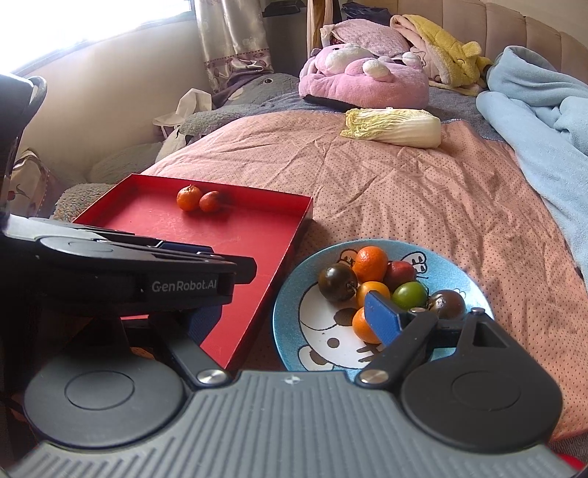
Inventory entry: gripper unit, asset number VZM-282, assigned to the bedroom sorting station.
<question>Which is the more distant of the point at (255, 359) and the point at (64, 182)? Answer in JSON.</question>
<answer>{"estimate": "point at (64, 182)"}</answer>
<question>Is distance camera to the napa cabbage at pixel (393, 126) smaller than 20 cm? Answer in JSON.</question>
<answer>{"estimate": false}</answer>
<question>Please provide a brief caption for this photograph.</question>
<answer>Robotic gripper above a bed with fruit</answer>
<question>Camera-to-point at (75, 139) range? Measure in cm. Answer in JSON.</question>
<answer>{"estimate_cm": 91.6}</answer>
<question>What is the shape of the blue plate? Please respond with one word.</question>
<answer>Round</answer>
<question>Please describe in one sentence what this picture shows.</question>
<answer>A black and grey gripper is positioned over a bed on which a red tray, a cartoon plate of fruit and a napa cabbage have been placed.</answer>
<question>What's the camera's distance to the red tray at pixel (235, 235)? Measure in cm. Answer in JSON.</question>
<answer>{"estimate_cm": 33.4}</answer>
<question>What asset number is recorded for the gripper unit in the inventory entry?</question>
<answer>The recorded asset number is VZM-282.</answer>
